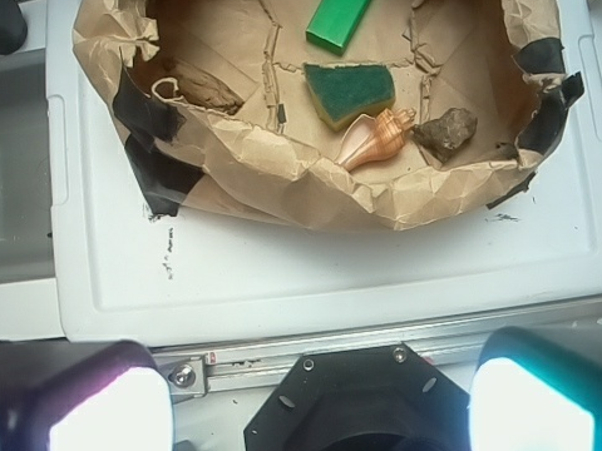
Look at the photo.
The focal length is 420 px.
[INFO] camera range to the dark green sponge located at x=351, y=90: 0.271 m
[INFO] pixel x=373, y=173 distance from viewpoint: 0.281 m
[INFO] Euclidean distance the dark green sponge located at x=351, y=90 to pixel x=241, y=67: 0.084 m
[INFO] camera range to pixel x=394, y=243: 0.291 m
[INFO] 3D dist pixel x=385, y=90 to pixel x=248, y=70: 0.099 m
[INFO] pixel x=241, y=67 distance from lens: 0.295 m
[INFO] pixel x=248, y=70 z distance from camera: 0.295 m
